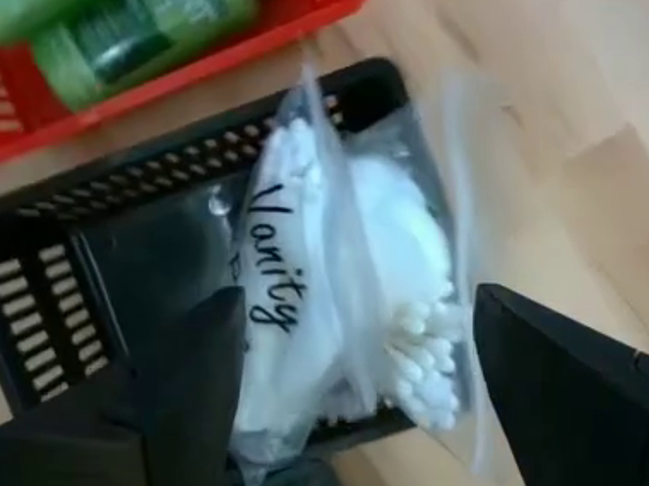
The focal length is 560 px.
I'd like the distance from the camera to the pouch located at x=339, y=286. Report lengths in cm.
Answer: 14.6 centimeters
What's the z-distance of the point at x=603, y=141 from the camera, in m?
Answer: 0.216 meters
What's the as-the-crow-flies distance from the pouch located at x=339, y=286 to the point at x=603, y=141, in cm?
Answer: 13.6 centimeters
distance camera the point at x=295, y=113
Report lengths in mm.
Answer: 162 millimeters
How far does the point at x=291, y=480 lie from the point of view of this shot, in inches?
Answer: 9.4 inches
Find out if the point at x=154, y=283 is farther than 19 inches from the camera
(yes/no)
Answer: no
